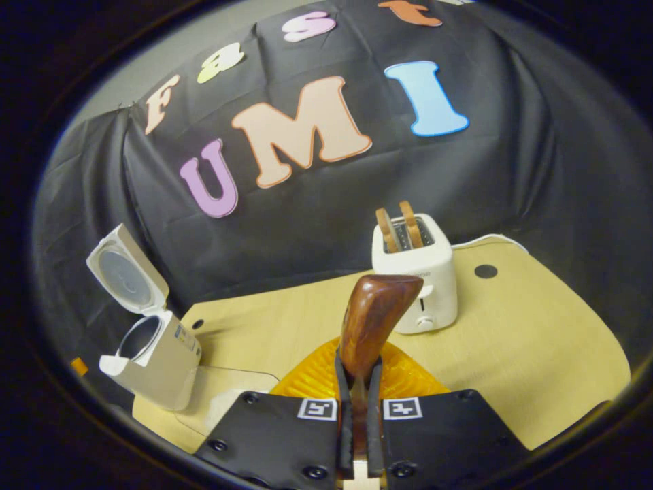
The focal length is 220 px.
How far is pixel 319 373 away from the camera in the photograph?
3.55 inches

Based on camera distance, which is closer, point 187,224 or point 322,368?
point 322,368

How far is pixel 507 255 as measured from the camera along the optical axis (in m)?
0.409

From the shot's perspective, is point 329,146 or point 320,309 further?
point 329,146

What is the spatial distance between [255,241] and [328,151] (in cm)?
41.8

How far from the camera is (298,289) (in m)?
0.620

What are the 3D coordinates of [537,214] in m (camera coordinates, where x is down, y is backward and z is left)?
(-0.120, -0.450, -0.665)

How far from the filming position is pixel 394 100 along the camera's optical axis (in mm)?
465

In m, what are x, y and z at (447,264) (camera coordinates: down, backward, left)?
(0.030, -0.265, -0.165)

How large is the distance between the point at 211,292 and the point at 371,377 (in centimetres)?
97.8

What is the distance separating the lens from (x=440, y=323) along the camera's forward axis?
30.3cm

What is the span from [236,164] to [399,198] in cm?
53.6

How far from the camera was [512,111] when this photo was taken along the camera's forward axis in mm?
339

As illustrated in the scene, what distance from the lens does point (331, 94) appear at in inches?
19.64

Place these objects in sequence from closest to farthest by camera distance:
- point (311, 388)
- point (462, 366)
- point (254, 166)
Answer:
point (311, 388), point (462, 366), point (254, 166)

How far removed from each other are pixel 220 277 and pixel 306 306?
0.507 m

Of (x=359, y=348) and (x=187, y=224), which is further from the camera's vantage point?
(x=187, y=224)

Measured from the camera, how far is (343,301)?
498 mm

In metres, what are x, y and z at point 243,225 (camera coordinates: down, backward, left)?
(-0.077, -0.731, 0.295)

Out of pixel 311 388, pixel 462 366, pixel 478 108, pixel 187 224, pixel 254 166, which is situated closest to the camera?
pixel 311 388

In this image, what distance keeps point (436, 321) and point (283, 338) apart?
321 mm

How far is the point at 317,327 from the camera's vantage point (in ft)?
1.453

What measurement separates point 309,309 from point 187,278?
2.331ft
